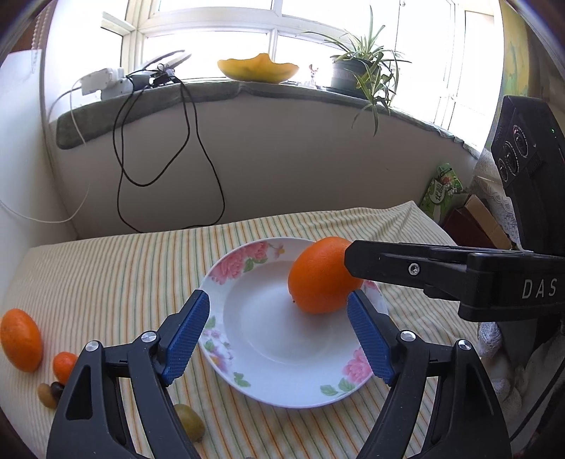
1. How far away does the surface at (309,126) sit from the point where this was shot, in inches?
It's about 16.8in away.
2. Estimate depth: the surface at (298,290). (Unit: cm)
Looks like 18.1cm.
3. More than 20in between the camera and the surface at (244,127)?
No.
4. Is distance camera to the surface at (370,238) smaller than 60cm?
Yes.
